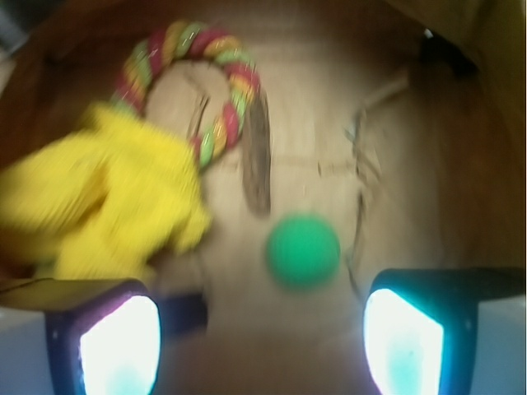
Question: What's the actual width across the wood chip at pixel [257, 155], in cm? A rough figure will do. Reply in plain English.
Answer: The wood chip at pixel [257, 155] measures 2 centimeters across.

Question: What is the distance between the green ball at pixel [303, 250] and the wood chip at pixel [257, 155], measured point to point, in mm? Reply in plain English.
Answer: The actual distance between the green ball at pixel [303, 250] and the wood chip at pixel [257, 155] is close to 61 millimeters.

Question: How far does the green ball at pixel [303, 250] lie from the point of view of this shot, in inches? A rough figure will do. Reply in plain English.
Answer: The green ball at pixel [303, 250] has a depth from the camera of 6 inches.

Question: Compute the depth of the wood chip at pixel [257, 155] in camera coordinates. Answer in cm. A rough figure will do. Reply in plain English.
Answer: The wood chip at pixel [257, 155] appears at a camera distance of 16 centimeters.

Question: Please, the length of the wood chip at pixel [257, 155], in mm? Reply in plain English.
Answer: The estimate for the length of the wood chip at pixel [257, 155] is 71 millimeters.

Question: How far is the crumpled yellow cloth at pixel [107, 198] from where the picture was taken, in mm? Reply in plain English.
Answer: The range from the camera to the crumpled yellow cloth at pixel [107, 198] is 111 millimeters.

